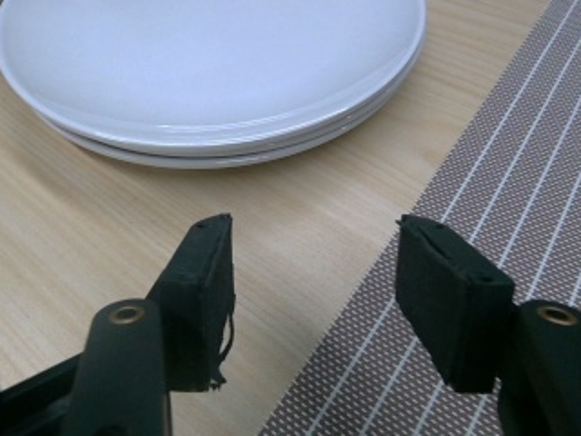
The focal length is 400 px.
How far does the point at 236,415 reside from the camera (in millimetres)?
120

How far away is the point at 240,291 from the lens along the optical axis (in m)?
0.14

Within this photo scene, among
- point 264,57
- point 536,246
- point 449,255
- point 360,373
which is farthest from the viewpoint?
point 264,57

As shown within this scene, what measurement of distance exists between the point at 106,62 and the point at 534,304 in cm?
20.7

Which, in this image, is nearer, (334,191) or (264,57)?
(334,191)

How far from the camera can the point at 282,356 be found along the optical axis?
130mm

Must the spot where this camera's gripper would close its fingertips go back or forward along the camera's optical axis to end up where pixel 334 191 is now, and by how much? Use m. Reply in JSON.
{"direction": "forward", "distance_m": 0.053}

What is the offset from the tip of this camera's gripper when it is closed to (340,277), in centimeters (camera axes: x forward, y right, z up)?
(3.2, 1.2, -1.5)

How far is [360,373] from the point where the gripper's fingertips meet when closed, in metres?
0.05

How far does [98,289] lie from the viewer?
141 mm

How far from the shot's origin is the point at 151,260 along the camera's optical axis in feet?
0.48

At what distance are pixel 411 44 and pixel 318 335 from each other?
128mm

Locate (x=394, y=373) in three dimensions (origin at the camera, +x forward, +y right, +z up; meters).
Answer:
(0.127, 0.033, -0.050)

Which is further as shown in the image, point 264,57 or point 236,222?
point 264,57

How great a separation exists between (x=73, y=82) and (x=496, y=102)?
7.92 inches

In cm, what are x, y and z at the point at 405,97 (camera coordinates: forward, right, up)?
(19.7, 5.7, 6.0)

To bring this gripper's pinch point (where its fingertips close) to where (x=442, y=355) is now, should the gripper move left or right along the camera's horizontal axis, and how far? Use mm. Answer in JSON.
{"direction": "right", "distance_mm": 23}

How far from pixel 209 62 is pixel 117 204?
0.09 metres

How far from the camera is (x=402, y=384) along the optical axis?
0.12 meters

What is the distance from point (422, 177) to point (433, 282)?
10.1 centimetres

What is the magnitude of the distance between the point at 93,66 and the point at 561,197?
221mm

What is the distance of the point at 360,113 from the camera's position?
160 mm

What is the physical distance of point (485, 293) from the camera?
68mm

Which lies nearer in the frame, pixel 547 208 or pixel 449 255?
pixel 449 255

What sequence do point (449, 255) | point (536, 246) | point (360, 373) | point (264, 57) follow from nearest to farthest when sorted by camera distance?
point (449, 255)
point (360, 373)
point (536, 246)
point (264, 57)

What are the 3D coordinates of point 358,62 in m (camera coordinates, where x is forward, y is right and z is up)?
(0.190, 0.033, 0.075)

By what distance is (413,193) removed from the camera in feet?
0.54
